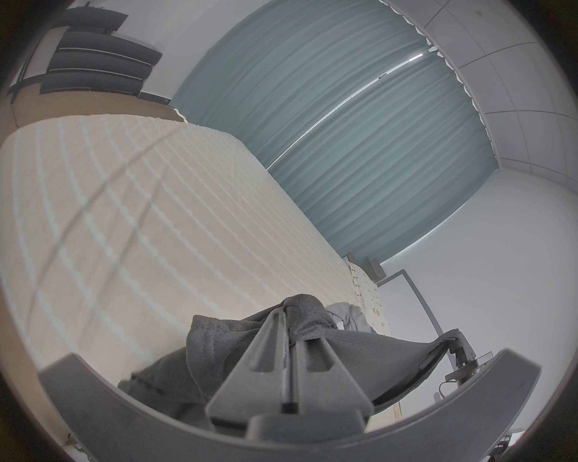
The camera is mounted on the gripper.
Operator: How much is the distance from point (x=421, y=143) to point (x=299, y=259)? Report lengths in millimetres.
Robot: 1677 millimetres.
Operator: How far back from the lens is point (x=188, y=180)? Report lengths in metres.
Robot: 0.44 metres.
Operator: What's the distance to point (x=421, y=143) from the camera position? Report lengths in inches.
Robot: 45 inches.
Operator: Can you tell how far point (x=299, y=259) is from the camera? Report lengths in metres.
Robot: 0.73 metres.
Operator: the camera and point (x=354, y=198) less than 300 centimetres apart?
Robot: Yes.
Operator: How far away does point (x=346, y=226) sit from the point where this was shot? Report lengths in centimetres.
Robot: 163 centimetres.
